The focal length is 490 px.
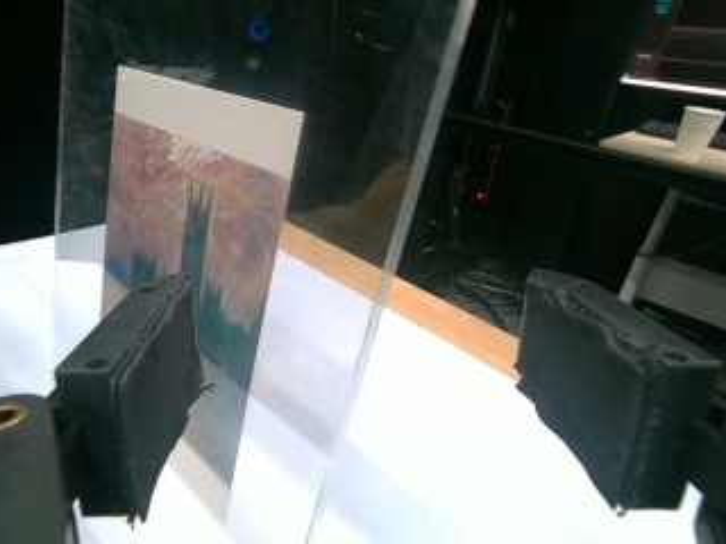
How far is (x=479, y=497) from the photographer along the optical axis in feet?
1.100

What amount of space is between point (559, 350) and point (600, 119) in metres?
1.640

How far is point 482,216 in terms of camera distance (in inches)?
83.17

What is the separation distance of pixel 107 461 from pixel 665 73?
1741 millimetres

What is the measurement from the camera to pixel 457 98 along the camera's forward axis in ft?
6.647

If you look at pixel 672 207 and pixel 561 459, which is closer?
pixel 561 459

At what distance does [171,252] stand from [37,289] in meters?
0.341

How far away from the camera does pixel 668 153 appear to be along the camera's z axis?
1.177 meters

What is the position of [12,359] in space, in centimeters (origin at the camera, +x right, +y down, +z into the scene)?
(-28.5, 7.1, 37.2)

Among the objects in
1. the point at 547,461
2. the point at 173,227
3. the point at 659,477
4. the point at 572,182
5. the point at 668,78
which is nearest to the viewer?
the point at 659,477

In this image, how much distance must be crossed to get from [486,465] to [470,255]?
71.13 inches

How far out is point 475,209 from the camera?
211.0 centimetres

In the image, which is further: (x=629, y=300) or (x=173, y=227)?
(x=629, y=300)

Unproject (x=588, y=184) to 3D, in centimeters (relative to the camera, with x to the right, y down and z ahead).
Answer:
(75.8, -29.6, 174.1)

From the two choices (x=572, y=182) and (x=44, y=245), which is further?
(x=572, y=182)

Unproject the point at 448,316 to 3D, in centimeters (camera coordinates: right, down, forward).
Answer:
(9.6, 5.1, 57.6)

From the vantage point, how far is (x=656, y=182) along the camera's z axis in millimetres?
1025

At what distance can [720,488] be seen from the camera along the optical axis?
66 mm

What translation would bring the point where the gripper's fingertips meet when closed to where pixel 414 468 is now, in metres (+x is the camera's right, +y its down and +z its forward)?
(0.037, 0.129, 0.236)

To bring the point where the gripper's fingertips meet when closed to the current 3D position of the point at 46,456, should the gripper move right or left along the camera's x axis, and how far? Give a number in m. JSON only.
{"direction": "left", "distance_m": 0.034}

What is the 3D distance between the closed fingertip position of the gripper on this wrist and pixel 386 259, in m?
0.055

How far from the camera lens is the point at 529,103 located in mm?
1961

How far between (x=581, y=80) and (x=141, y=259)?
6.388 feet

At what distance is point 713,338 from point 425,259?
41.15 inches

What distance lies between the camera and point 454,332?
0.549 meters

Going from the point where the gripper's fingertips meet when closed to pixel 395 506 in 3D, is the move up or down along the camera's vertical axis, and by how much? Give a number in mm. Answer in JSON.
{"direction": "down", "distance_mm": 142}

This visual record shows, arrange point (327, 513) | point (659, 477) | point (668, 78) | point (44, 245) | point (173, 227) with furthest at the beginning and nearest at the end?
point (668, 78), point (44, 245), point (327, 513), point (173, 227), point (659, 477)
